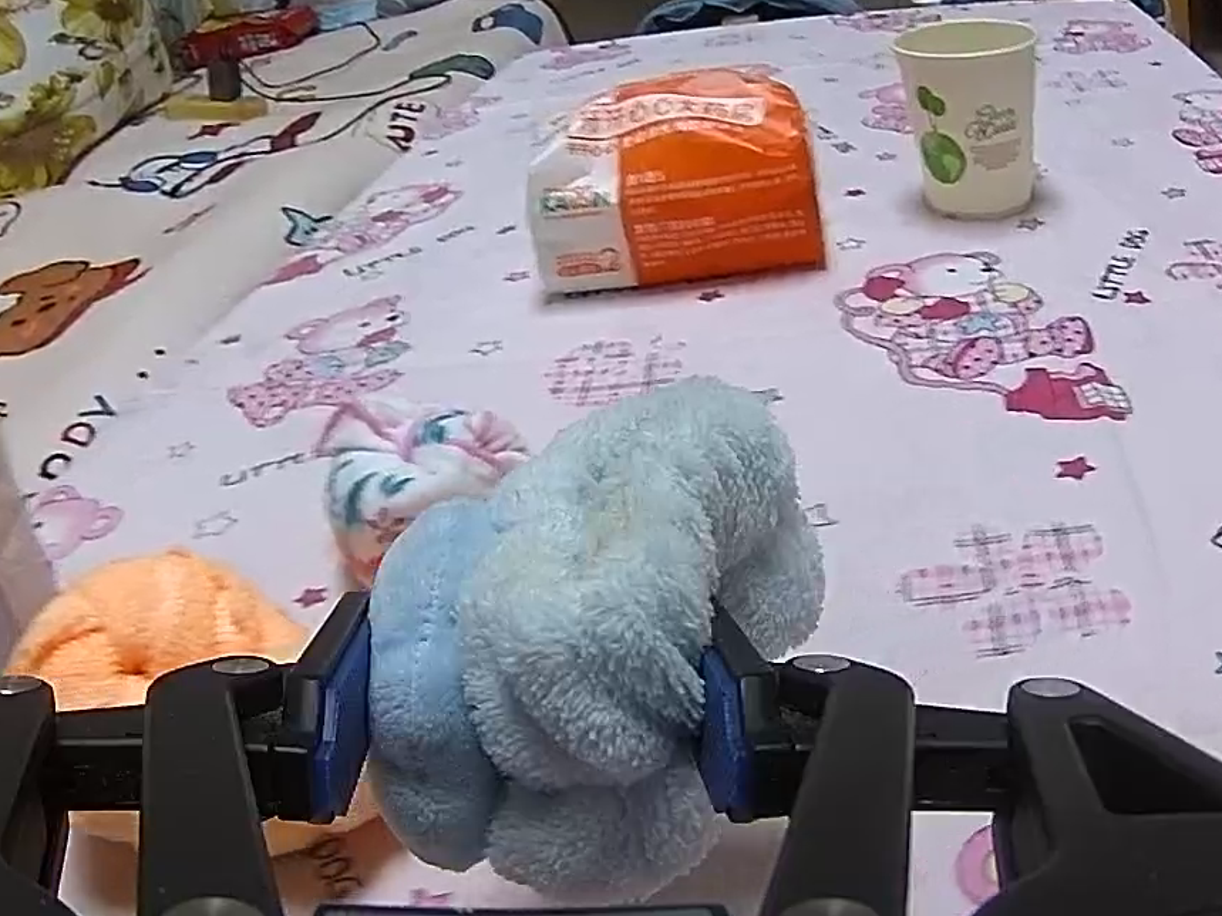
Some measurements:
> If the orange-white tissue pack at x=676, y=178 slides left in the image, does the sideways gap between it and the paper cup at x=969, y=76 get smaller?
no
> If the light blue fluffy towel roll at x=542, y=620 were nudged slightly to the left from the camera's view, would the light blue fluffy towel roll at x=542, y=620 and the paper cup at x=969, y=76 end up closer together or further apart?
further apart
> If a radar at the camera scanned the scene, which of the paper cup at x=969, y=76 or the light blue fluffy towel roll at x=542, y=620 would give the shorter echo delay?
the light blue fluffy towel roll
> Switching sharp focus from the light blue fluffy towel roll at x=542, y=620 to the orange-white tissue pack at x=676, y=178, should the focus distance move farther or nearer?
farther
